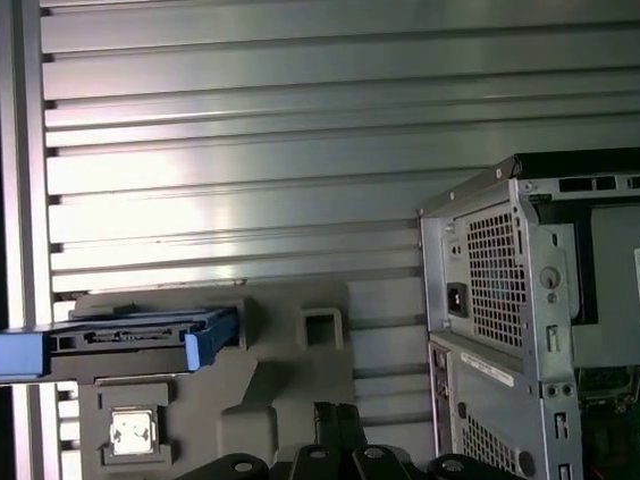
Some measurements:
**Question:** Give me the range from the camera to pixel (7, 275). Measure in inches. Roughly is fine.
**Answer:** From the lens, pixel (7, 275) is about 14 inches away.

**Question:** Find the depth of pixel (300, 379). Measure in inches. Roughly is fine.
**Answer:** From where the picture was taken, pixel (300, 379) is about 14 inches away.

**Question:** What is the direct line distance between the computer case near (493, 312) and pixel (7, 275)? Measure in inches. Roughly is fine.
**Answer:** Going straight from the computer case near (493, 312) to pixel (7, 275) covers 15 inches.

**Question:** Straight-line distance, the grey holder near (289, 369) to pixel (235, 170)? Measure in inches. Roughly is fine.
**Answer:** In the real scene, the grey holder near (289, 369) and pixel (235, 170) are separated by 7 inches, point to point.

**Question:** Is the grey holder near (289, 369) nearer the camera than the computer case near (493, 312) is?
**Answer:** nope

**Question:** What's the distance to pixel (567, 107) from the camera position? Measure in inches. Roughly is fine.
**Answer:** In camera coordinates, pixel (567, 107) has a depth of 15 inches.

**Question:** Quick check: how far is pixel (350, 69) from pixel (178, 80)? Measure in inches. Roughly is fine.
**Answer:** The real-world distance between pixel (350, 69) and pixel (178, 80) is approximately 6 inches.

